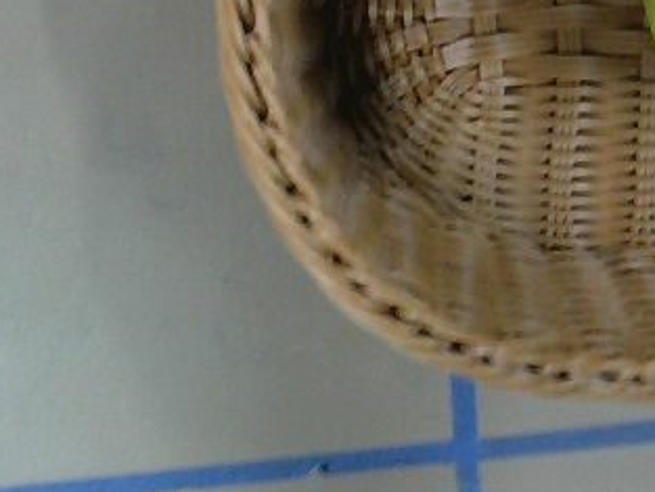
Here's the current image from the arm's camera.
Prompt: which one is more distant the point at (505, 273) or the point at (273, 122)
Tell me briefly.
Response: The point at (505, 273) is the more distant one.

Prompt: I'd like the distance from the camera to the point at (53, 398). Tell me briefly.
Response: Maybe 0.370 meters.

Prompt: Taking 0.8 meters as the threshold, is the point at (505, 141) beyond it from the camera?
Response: no

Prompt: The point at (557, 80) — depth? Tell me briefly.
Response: Estimated at 0.349 meters.

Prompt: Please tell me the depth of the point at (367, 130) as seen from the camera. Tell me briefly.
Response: Estimated at 0.348 meters.

